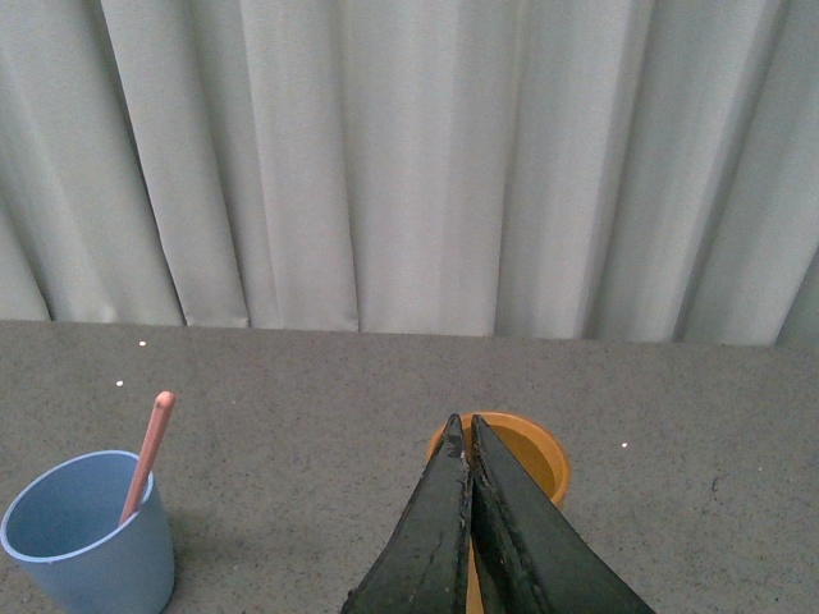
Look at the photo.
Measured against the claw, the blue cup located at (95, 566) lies left.
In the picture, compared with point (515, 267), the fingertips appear lower.
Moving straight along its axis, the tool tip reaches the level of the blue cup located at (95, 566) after 4 in.
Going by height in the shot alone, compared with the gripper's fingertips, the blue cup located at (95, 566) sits lower.
